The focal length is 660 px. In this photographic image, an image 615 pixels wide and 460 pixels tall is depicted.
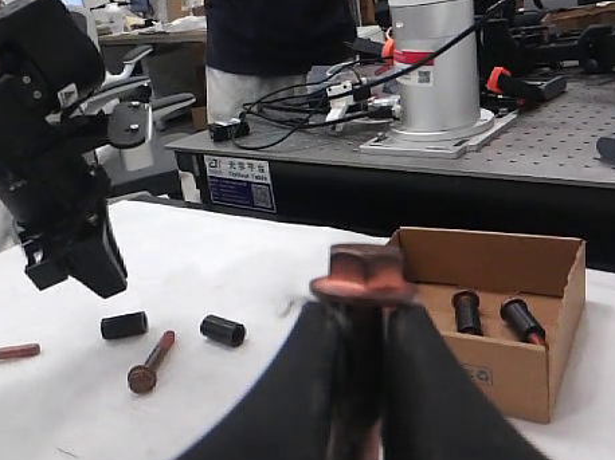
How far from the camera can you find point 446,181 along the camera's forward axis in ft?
2.124

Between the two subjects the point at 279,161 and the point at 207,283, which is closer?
the point at 207,283

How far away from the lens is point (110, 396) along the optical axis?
0.482m

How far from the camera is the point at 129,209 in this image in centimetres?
85.6

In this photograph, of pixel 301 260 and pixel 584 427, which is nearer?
pixel 584 427

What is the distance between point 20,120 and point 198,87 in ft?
11.571

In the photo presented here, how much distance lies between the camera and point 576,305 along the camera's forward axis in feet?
1.481

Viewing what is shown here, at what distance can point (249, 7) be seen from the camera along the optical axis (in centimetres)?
127.1

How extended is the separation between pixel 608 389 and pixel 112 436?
311 mm

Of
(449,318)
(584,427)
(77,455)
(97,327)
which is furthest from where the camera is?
(97,327)

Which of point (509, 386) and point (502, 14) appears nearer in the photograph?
point (509, 386)

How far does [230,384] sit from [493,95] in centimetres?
52.1

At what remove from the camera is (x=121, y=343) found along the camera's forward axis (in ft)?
1.796

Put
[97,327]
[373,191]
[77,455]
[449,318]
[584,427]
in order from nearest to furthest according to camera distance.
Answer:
[584,427], [77,455], [449,318], [97,327], [373,191]

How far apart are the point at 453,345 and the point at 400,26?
1.393ft

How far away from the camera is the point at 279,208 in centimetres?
82.0

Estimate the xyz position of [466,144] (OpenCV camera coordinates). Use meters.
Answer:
(0.169, -0.091, 0.684)

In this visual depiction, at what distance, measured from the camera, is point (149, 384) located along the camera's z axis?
476 millimetres

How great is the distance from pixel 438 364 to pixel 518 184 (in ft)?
1.768

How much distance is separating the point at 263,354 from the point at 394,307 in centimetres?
39.6

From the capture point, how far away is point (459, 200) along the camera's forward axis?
0.645 meters

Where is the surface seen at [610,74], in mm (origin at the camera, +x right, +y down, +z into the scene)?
(437, -224, 907)

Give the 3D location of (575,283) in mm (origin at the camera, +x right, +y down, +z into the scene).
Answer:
(184, 37, 443)
